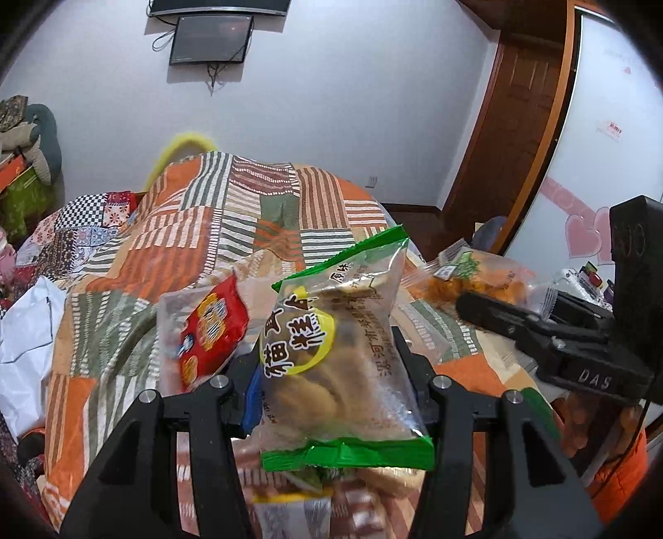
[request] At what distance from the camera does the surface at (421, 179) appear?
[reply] 204.4 centimeters.
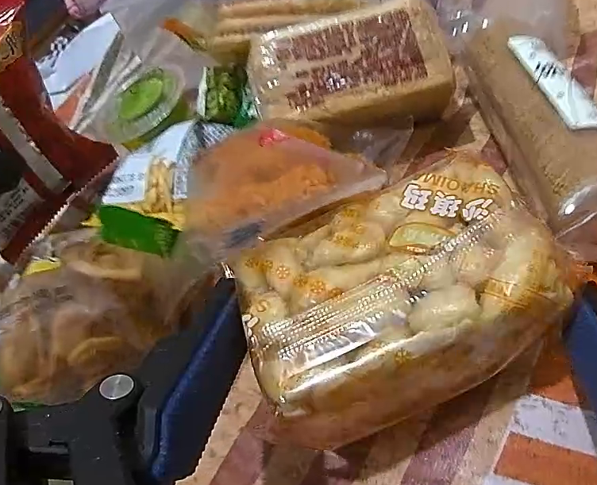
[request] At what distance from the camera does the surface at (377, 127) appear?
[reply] 17.7 centimeters.
